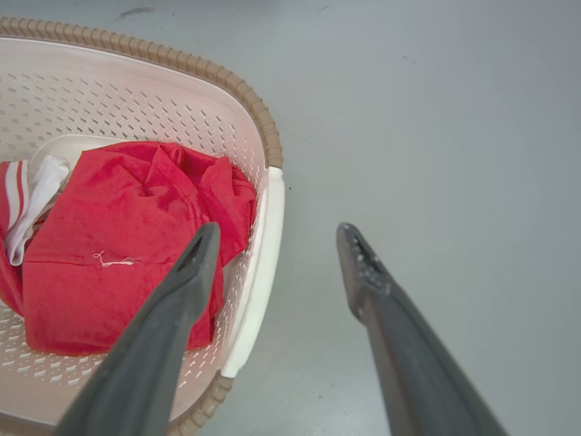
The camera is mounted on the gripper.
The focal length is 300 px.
(1) Which is at less depth: the spot at (43, 198) or the laundry basket at (68, 37)? Reply in plain English.
Solution: The laundry basket at (68, 37) sits closer.
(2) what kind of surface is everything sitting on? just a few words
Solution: a smooth, plain grey surface
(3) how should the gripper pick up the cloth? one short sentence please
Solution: pinch a raised fold of the fabric and lift it straight up so it doesn't snag on the rim.
(4) how far apart the spot at (410, 20) and the laundry basket at (68, 37)
Reply in plain English.
Solution: It's about 0.388 metres.
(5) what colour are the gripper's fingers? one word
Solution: black
